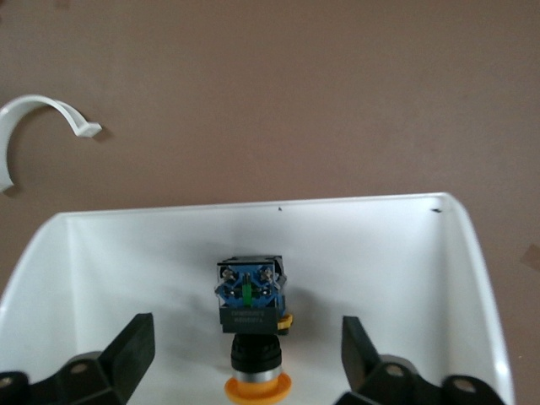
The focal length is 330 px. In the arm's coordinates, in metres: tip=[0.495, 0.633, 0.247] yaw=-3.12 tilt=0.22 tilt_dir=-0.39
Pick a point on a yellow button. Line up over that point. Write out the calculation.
Yellow button: at (252, 326)
Where the gripper would land: (263, 302)
Error right in the picture: about -0.006 m
Error up in the picture: about -0.013 m
Picture right, in the arm's axes = (cos(yaw), sin(yaw)) = (cos(-3.12), sin(-3.12)) = (-1.000, -0.022)
Picture up, in the arm's axes = (-sin(yaw), cos(yaw)) = (0.022, -1.000)
Move = error right * picture right + error up * picture up = -0.006 * (-1.000, -0.022) + (-0.013) * (0.022, -1.000) = (0.006, 0.013) m
New position = tip + move = (0.495, 0.633) + (0.006, 0.013) = (0.501, 0.646) m
Distance to move = sqrt(0.006^2 + 0.013^2) = 0.014 m
Lined up already (within 0.02 m)? 0.014 < 0.02, so yes
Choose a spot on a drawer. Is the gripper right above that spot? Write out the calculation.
Drawer: at (380, 253)
Where the gripper would land: (263, 302)
Error right in the picture: about 0.069 m
Error up in the picture: about 0.028 m
Picture right, in the arm's axes = (cos(yaw), sin(yaw)) = (cos(-3.12), sin(-3.12)) = (-1.000, -0.022)
Picture up, in the arm's axes = (-sin(yaw), cos(yaw)) = (0.022, -1.000)
Move = error right * picture right + error up * picture up = 0.069 * (-1.000, -0.022) + 0.028 * (0.022, -1.000) = (-0.068, -0.030) m
New position = tip + move = (0.495, 0.633) + (-0.068, -0.030) = (0.427, 0.603) m
Distance to move = sqrt((-0.068)^2 + (-0.030)^2) = 0.074 m
Lined up (within 0.02 m)? 0.074 >= 0.02, so no
